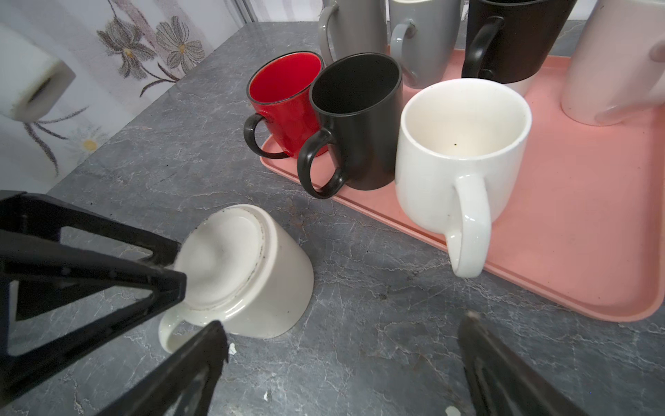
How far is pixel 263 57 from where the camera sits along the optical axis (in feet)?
1.636

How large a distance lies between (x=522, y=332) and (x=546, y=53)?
24.0 cm

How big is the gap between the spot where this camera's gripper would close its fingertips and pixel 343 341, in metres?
0.111

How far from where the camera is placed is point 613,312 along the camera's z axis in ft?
0.503

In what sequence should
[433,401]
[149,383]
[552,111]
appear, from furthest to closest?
[552,111] > [433,401] > [149,383]

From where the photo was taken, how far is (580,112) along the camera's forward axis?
0.228 meters

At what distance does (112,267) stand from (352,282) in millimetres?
161

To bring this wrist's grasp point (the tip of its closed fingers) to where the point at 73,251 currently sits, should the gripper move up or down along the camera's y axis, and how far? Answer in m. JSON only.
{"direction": "up", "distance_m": 0.030}

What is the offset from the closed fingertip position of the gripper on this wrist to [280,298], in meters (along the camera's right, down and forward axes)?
(-0.043, 0.016, 0.076)

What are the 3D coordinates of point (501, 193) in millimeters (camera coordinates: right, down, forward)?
(112, -4, 164)

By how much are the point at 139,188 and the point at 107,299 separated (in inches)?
6.42

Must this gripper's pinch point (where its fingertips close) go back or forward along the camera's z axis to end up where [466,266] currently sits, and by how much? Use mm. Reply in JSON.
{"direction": "forward", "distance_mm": 59}

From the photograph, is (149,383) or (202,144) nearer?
(149,383)

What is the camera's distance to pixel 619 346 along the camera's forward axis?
15.1cm

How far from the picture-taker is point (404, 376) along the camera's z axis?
16.9 cm

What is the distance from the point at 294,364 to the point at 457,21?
1.175 feet

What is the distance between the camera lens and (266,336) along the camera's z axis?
0.639ft

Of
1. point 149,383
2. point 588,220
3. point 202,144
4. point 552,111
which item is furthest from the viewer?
point 202,144

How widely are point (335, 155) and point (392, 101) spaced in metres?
0.069

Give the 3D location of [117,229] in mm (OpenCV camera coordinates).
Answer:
(-148, 18, 155)

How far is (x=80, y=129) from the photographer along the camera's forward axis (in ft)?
1.542

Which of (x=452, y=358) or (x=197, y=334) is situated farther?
(x=452, y=358)

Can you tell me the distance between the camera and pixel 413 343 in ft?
0.584

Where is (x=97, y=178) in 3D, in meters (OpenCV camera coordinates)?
(-0.427, -0.035, 0.409)

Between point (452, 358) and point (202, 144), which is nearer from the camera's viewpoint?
point (452, 358)

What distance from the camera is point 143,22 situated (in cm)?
50.2

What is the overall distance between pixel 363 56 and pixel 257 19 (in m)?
0.629
